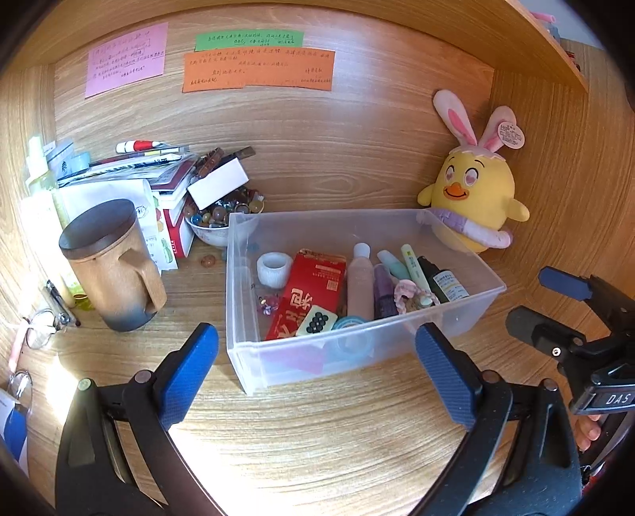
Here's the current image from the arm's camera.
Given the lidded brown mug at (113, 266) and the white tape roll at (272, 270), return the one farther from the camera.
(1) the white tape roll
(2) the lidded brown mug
1
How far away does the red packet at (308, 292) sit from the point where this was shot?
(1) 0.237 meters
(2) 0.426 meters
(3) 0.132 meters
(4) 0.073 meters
1
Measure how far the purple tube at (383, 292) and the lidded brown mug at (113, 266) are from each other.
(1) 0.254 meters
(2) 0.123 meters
1
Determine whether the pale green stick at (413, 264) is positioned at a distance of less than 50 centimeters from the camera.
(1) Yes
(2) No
1
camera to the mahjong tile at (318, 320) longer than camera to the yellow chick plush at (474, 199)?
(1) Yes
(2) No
2
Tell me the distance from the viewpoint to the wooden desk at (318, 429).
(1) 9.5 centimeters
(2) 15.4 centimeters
2
